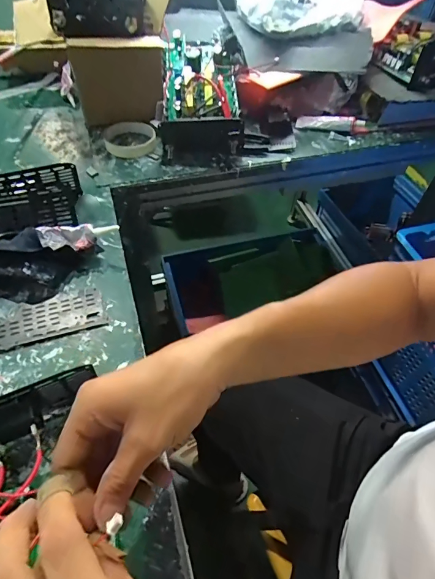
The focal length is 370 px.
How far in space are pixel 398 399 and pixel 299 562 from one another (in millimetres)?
457

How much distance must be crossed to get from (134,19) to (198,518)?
3.366ft

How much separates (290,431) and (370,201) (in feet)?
3.832

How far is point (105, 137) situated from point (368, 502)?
0.637 m

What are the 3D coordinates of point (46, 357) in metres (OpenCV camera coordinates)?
(-0.177, 0.070, 0.377)

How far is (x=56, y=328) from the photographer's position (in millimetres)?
397

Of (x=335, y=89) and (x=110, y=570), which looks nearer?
(x=110, y=570)

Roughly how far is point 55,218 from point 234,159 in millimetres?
298

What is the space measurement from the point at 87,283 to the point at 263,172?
34.8 cm

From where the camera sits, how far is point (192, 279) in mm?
1101

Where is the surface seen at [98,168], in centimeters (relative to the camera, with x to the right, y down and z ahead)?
(-18.7, -19.2, 57.6)

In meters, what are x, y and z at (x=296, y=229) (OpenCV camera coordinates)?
(0.342, -0.262, 1.589)

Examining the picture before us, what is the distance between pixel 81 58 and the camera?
51.5cm

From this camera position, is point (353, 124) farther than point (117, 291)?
Yes

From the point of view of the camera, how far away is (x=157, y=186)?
573mm

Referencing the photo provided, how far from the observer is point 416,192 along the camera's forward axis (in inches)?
55.46

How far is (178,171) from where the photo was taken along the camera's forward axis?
0.583 meters

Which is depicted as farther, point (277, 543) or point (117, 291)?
point (277, 543)

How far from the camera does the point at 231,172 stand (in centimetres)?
59.3

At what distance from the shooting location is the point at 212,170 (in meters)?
0.584

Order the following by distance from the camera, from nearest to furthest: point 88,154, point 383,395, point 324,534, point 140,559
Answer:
point 140,559 < point 324,534 < point 88,154 < point 383,395

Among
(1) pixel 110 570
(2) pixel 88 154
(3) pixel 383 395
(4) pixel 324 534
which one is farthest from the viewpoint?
(3) pixel 383 395

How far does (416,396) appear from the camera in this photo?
2.548 feet
